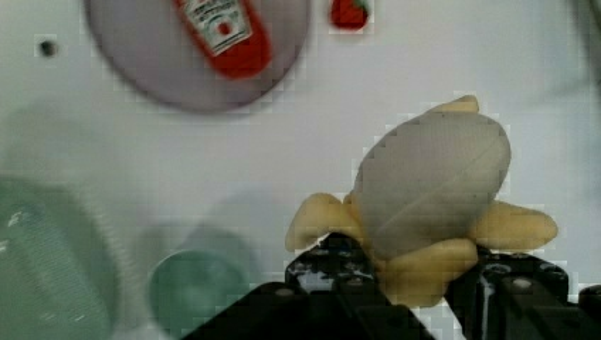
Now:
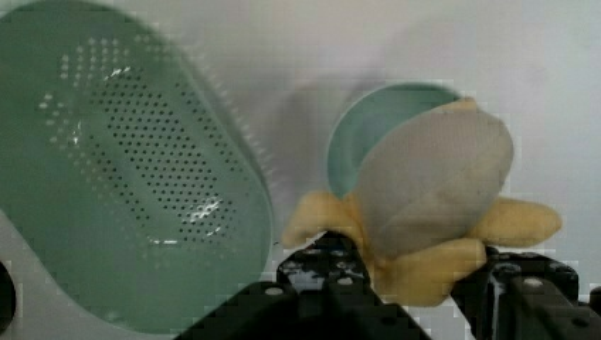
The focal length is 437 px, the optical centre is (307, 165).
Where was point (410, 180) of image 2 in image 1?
moved
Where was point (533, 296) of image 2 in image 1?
on the gripper
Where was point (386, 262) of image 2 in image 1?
moved
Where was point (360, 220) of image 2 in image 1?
moved
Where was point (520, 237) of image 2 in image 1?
moved
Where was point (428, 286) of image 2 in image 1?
moved
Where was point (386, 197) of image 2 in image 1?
moved
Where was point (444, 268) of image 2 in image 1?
moved
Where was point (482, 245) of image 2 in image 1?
on the gripper
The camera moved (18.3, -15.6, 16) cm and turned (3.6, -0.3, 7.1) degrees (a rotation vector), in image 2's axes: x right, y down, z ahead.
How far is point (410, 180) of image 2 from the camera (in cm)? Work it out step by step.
Match in image 1: it moved, so can't triangulate
Estimated depth: about 13.5 cm
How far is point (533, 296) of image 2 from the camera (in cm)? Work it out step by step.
Match in image 1: it moves with the camera, so can't triangulate
Estimated depth: about 10.8 cm
